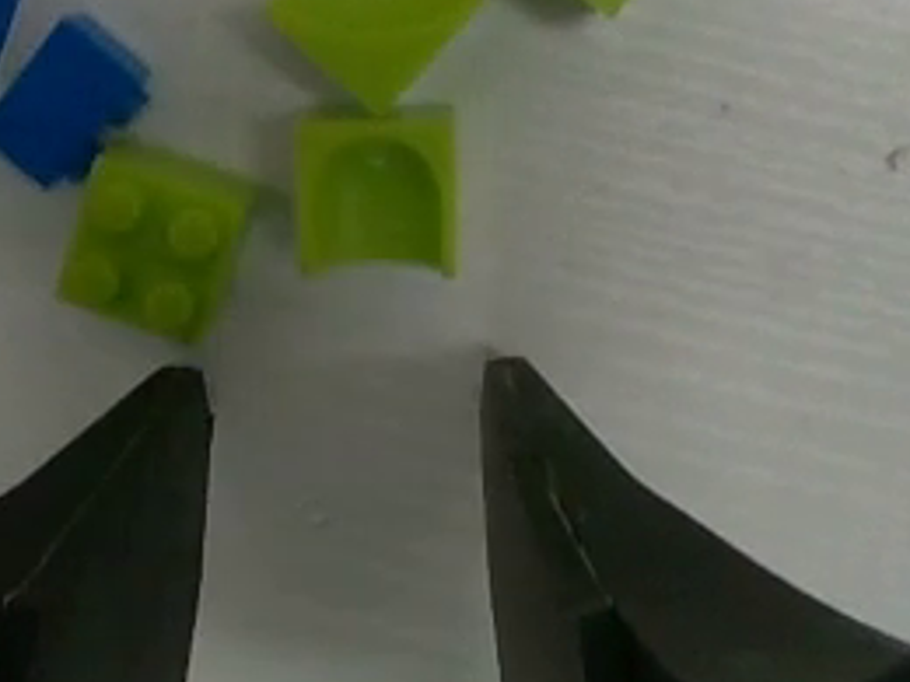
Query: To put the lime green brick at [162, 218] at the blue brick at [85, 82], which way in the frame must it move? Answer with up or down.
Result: up
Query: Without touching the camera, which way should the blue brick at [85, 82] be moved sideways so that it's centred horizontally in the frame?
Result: right
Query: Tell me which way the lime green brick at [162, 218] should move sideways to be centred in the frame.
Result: right
